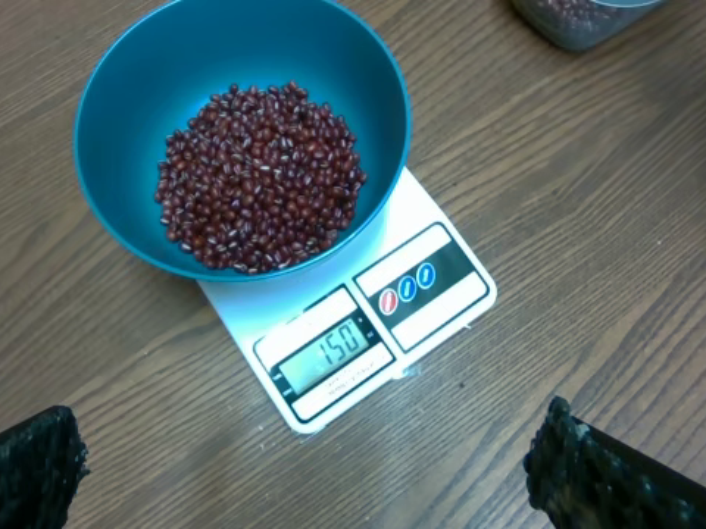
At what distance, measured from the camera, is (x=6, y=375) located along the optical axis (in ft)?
0.95

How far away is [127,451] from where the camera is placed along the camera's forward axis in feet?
0.92

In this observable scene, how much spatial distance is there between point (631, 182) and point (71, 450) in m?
0.37

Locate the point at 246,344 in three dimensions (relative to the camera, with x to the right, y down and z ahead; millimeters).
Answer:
(-65, 48, 284)

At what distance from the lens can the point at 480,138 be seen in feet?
1.16

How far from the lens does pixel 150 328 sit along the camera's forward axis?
302 mm

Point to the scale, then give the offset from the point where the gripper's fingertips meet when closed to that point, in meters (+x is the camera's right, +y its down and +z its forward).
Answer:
(433,287), offset (0.057, -0.020, 0.206)

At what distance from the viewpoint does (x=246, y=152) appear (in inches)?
10.89

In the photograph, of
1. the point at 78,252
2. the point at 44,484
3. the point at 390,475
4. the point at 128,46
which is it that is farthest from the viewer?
the point at 78,252

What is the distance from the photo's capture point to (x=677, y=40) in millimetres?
385

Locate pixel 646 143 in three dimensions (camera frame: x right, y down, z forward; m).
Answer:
(0.209, -0.087, 0.357)

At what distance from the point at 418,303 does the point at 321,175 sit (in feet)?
0.32

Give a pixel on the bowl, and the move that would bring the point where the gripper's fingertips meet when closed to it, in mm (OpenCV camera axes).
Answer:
(122, 132), offset (-123, -109, 168)

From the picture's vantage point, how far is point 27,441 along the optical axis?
0.07m

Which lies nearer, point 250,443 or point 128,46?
point 128,46

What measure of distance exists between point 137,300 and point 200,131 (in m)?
0.12

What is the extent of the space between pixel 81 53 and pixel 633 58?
430 millimetres

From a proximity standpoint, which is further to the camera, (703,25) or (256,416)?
(703,25)

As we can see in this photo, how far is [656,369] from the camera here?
31.0cm
